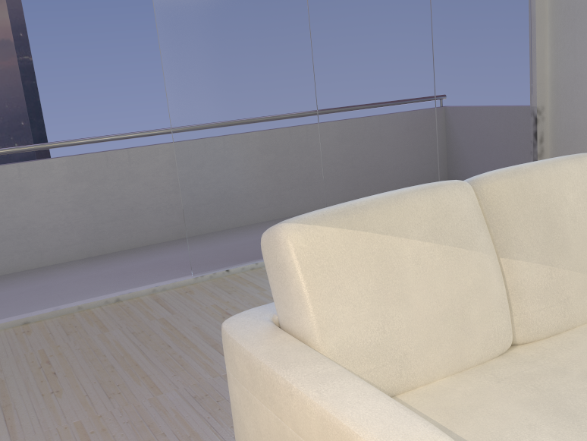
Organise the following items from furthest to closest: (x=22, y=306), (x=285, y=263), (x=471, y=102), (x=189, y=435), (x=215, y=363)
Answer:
(x=471, y=102) → (x=22, y=306) → (x=215, y=363) → (x=189, y=435) → (x=285, y=263)

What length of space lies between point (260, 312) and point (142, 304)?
2.20m

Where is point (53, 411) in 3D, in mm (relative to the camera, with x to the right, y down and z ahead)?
(-935, 746, 2651)

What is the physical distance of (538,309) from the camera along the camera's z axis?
1898 millimetres

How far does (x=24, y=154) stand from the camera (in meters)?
10.2

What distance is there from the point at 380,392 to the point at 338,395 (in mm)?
82

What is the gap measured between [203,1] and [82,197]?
174cm

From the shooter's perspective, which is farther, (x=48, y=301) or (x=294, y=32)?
(x=294, y=32)

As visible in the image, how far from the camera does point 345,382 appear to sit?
1.35 m

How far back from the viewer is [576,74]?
5.12m

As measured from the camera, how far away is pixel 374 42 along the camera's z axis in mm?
4582

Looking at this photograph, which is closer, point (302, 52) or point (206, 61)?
point (206, 61)

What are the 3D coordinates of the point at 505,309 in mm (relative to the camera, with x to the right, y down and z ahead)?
(595, 249, 1853)

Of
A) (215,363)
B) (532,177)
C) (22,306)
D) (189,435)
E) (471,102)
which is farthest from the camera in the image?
(471,102)

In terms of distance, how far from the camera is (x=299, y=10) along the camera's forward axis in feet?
14.1

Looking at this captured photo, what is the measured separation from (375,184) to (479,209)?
286 cm

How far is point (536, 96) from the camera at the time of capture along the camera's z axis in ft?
17.5

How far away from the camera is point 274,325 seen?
172 cm

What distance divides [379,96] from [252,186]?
3.71 ft

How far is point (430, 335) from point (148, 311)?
2338 millimetres

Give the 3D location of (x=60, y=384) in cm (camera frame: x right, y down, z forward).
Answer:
(-99, 70, 290)

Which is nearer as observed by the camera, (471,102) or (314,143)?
(314,143)

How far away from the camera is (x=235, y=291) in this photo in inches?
154
